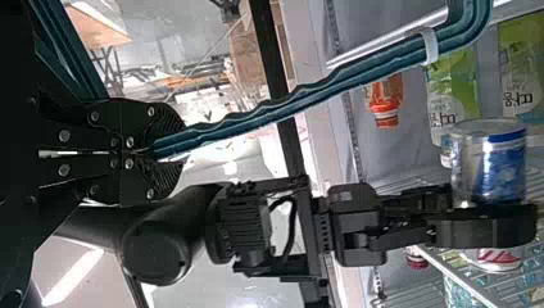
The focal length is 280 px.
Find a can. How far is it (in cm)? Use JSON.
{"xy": [488, 139], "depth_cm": 22.3}
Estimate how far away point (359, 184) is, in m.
0.302
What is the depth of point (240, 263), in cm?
29.9
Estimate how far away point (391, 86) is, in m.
0.465
